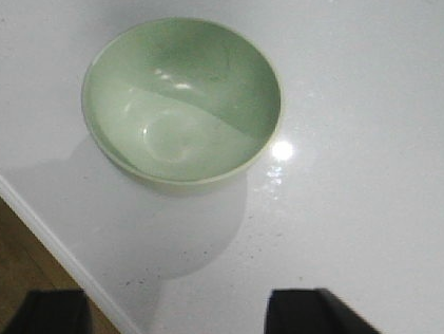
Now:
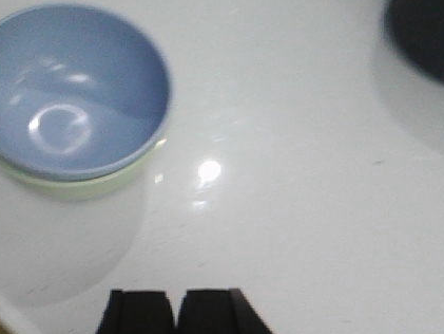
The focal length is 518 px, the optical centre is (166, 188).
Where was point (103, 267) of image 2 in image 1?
[198, 269]
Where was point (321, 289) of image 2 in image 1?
[419, 317]
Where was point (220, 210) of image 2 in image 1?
[320, 223]
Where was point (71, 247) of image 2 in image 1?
[168, 245]
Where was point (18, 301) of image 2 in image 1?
[116, 292]
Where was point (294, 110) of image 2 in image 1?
[409, 121]
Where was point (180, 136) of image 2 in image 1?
[284, 140]
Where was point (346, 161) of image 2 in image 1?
out of view
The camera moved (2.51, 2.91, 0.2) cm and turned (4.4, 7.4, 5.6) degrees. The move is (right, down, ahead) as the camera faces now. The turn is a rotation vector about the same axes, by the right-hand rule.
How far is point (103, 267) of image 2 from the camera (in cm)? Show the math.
Match in image 1: (198, 269)
Lens distortion: small
With the camera's turn undone = (198, 269) rotated by (-4.4, -7.4, -5.6) degrees = (141, 310)
Parallax in y = 310 − 267 = 43 px
Pixels from centre = 310 − 188 = 122 px
Depth = (focal length × move down − pixels from centre × move ahead) / parallax = (518 × 2.91 − 122 × 0.2) / 43 = (1507.38 − 24.4) / 43 = 1482.98 / 43 = 34.5 cm
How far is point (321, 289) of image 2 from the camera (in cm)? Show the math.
Match in image 1: (419, 317)
Lens distortion: small
With the camera's turn undone = (419, 317) rotated by (-4.4, -7.4, -5.6) degrees = (357, 330)
Parallax in y = 330 − 289 = 41 px
Pixels from centre = 330 − 188 = 142 px
Depth = (focal length × move down − pixels from centre × move ahead) / parallax = (518 × 2.91 − 142 × 0.2) / 41 = (1507.38 − 28.4) / 41 = 1478.98 / 41 = 36.1 cm
